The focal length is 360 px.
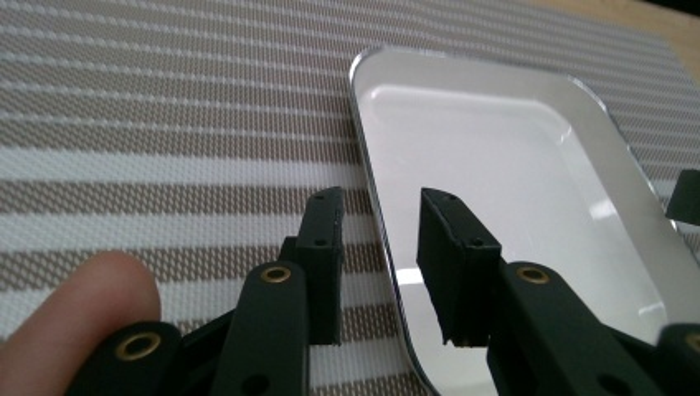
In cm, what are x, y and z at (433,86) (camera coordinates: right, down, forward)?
(4.4, -5.9, 18.8)

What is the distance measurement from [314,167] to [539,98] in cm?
15.2

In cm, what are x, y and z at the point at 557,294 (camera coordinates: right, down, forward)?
(3.6, 1.7, 6.3)

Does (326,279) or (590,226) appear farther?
(590,226)

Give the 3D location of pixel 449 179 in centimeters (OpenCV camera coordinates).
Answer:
(4.6, -0.9, 16.6)

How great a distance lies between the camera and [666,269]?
17.6 centimetres

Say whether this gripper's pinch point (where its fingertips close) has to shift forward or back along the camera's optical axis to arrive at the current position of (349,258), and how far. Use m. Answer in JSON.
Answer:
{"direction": "forward", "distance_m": 0.020}

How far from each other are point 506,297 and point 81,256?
0.382 feet

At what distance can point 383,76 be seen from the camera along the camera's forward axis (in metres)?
0.18

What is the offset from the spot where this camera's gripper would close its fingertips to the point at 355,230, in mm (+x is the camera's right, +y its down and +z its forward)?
(-7, 5, 25)

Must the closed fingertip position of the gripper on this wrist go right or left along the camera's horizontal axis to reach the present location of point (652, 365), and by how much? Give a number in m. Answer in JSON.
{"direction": "right", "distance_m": 0.037}

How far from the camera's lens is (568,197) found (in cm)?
18.6

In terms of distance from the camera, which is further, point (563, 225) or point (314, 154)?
point (563, 225)

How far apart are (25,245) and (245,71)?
10.0 centimetres

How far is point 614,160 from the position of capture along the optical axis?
200mm

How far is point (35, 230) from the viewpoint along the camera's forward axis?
106 mm

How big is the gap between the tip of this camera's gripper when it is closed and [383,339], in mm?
43

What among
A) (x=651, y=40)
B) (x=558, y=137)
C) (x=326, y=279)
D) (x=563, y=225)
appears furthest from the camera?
(x=651, y=40)

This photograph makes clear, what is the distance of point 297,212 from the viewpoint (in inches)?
5.31

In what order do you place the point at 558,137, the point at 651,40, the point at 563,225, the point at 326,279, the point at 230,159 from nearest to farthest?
the point at 326,279, the point at 230,159, the point at 563,225, the point at 558,137, the point at 651,40

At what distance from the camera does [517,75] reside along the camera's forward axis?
202 millimetres

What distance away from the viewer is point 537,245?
0.541 feet

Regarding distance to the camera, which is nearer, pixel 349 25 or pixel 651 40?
pixel 349 25

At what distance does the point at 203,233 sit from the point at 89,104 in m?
0.06

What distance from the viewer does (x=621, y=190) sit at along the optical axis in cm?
19.4

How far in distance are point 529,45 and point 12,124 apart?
10.86 inches

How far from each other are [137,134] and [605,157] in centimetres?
23.4
